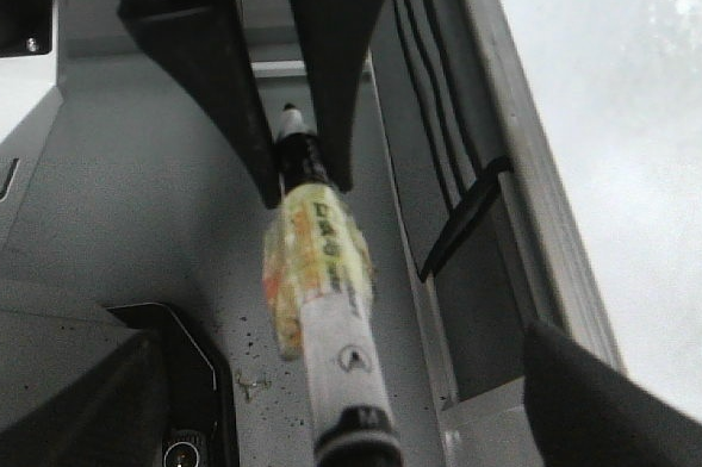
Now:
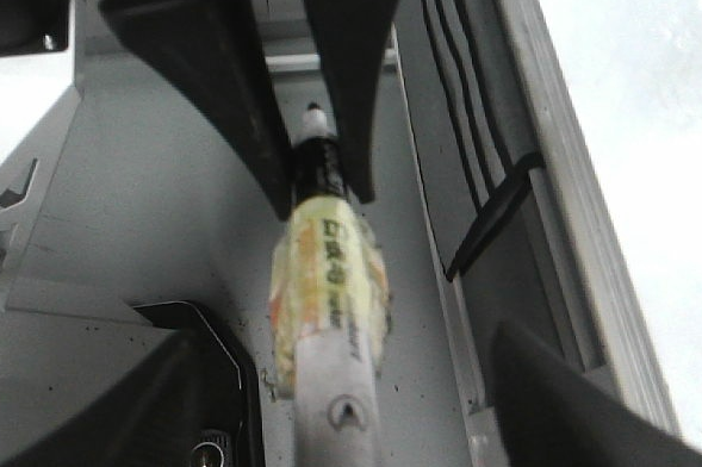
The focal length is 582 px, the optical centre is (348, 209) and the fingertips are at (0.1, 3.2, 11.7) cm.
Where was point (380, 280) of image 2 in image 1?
[365, 256]
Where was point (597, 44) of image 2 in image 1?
[559, 56]
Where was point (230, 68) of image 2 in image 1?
[231, 68]
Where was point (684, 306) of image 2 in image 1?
[641, 296]
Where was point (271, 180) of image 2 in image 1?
[261, 170]
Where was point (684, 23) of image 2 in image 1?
[637, 38]
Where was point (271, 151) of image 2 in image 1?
[262, 144]
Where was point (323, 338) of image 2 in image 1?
[326, 300]
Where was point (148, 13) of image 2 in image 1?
[165, 19]
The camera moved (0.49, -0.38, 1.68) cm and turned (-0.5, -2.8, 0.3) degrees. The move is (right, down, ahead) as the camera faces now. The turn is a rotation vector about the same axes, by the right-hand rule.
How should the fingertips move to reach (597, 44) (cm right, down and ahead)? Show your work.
Match in image 1: (559, 56)
Lens distortion: small
Without the rotation = (559, 56) rotated by (0.5, 2.8, -0.3) degrees = (591, 46)
Disparity in x = 591 - 597 = -6 px, too small to triangulate
Depth ~ 28.7 cm
Right of the camera ~ 12.2 cm
Down from the camera ~ -8.0 cm
Offset = (right, down, depth) - fingertips = (12.2, -8.0, 28.7) - (0.1, 3.2, 11.7) = (12.1, -11.2, 17.0) cm
Would the fingertips close on that exact spot? no
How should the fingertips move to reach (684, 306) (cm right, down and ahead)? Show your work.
Match in image 1: (641, 296)
Lens distortion: small
Without the rotation = (641, 296) rotated by (0.5, 2.8, -0.3) degrees = (678, 291)
Disparity in y = 291 - 306 = -15 px
Pixels from centre = 291 - 209 = 82 px
Depth = (focal length * move down - pixels from centre * move ahead) / disparity = (582 * (-0.38) - 82 * 1.68) / (-15) = (-221.16 - 137.76) / (-15) = -358.92 / (-15) = 23.9 cm
Right of the camera = (x - centre x) * depth / focal length = (684 - 348) * 23.9 / 582 = 13.8 cm
Down from the camera = (y - centre y) * depth / focal length = (306 - 209) * 23.9 / 582 = 4.0 cm
Offset = (right, down, depth) - fingertips = (13.8, 4.0, 23.9) - (0.1, 3.2, 11.7) = (13.7, 0.8, 12.2) cm
Would the fingertips close on that exact spot? no
